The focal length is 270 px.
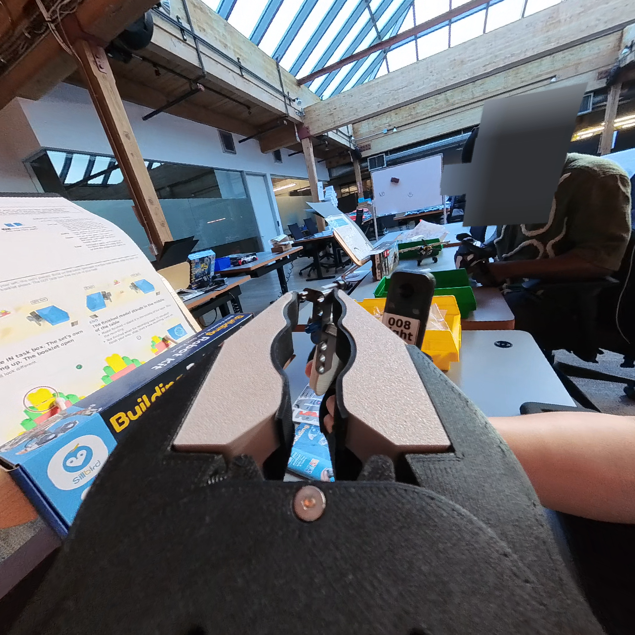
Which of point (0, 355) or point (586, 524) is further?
point (0, 355)

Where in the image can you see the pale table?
[498,371]

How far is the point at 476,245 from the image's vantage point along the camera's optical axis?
99.5 centimetres

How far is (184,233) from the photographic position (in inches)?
187.84

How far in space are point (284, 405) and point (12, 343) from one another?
1.381 feet

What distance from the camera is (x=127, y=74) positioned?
3.786 m

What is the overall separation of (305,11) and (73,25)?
4.141 metres

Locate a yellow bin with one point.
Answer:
(443, 329)

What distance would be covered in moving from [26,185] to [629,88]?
388.09 inches

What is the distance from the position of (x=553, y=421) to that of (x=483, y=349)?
1.226 feet

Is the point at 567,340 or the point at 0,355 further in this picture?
the point at 567,340

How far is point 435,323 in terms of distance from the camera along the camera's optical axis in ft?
2.027

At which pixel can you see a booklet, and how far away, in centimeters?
[309, 443], 46.1 centimeters

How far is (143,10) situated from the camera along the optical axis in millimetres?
2161

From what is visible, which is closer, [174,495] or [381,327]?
[174,495]

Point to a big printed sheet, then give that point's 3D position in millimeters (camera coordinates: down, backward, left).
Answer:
(68,275), at (-61, -380, 355)

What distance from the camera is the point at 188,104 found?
481.5 centimetres

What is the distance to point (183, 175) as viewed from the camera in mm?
4845

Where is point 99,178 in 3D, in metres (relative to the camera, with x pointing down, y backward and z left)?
(-1.930, -3.707, 3.030)

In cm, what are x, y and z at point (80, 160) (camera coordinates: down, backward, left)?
(-206.9, -351.3, 312.0)

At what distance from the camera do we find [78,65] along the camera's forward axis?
2.395 metres
